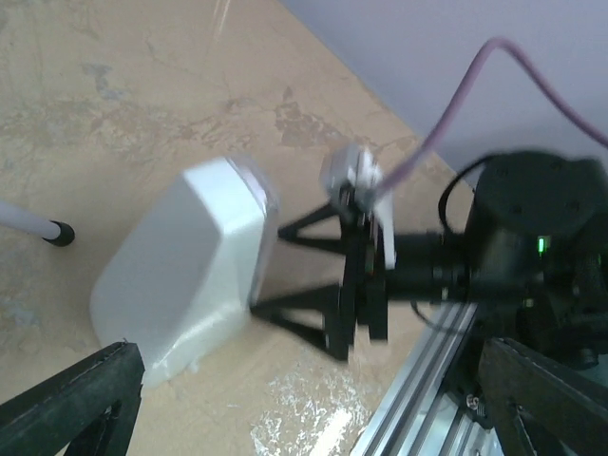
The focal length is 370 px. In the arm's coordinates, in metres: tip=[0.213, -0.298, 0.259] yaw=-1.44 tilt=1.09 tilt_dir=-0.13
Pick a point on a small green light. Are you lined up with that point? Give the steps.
Small green light: pixel (541, 245)
Where the gripper would land, going straight down: (174, 434)
Error right in the picture ≈ 0.134 m
Error up in the picture ≈ 0.071 m
Picture right, in the arm's axes = (cos(yaw), sin(yaw)) = (cos(-1.44), sin(-1.44)) = (0.130, -0.991)
Picture up, in the arm's axes = (-sin(yaw), cos(yaw)) = (0.991, 0.130)
Move = error right × picture right + error up × picture up = 0.134 × (0.130, -0.991) + 0.071 × (0.991, 0.130) = (0.088, -0.124) m
Goal = tip + move = (0.213, -0.298) + (0.088, -0.124) = (0.301, -0.422) m
Distance to move = √(0.088² + (-0.124)²) = 0.152 m
Lined up (within 0.02 m)? 0.152 ≥ 0.02, so no
